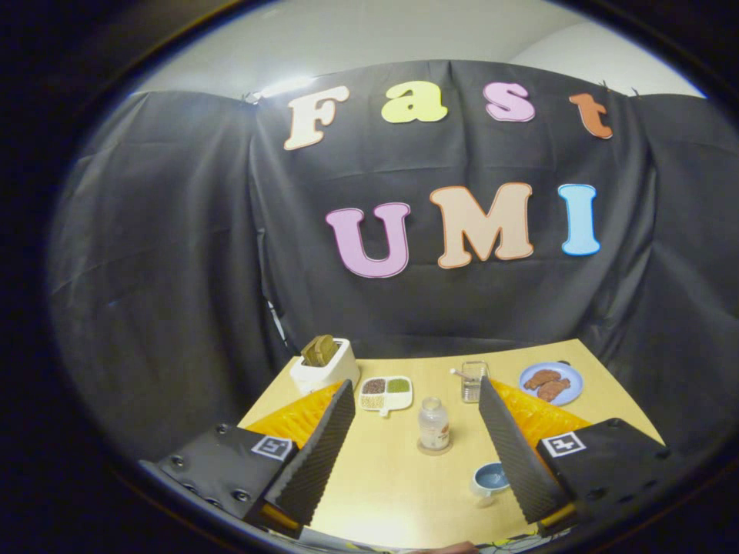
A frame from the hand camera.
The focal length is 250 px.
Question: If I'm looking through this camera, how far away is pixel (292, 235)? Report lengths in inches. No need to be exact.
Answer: The distance between the lens and pixel (292, 235) is 39 in.

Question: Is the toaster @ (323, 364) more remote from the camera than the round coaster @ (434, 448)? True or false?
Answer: true

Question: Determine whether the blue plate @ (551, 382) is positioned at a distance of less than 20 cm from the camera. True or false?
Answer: false

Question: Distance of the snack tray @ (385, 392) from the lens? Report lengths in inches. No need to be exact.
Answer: In this image, the depth of the snack tray @ (385, 392) is roughly 25 in.

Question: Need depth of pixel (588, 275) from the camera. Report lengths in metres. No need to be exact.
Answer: Pixel (588, 275) is at a depth of 0.70 m.

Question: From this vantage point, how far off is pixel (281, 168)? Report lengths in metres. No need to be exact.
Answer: Pixel (281, 168) is at a depth of 0.91 m.

